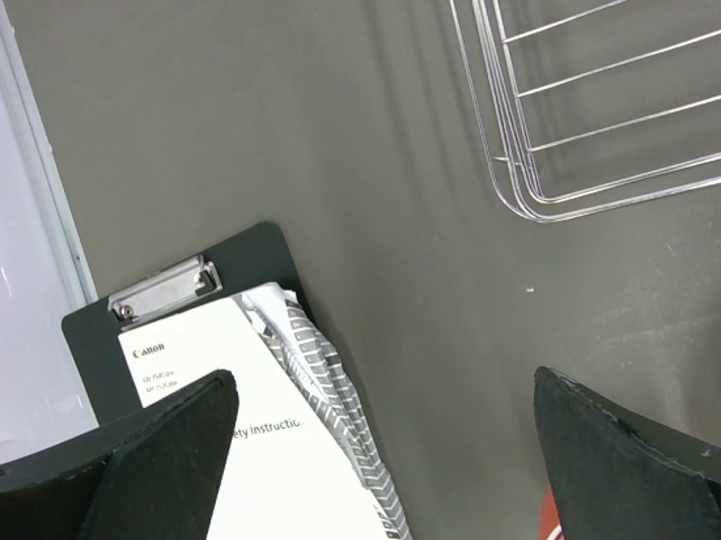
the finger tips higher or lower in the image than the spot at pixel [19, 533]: Higher.
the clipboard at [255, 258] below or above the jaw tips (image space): Above.
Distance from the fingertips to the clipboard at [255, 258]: 23.2 cm.
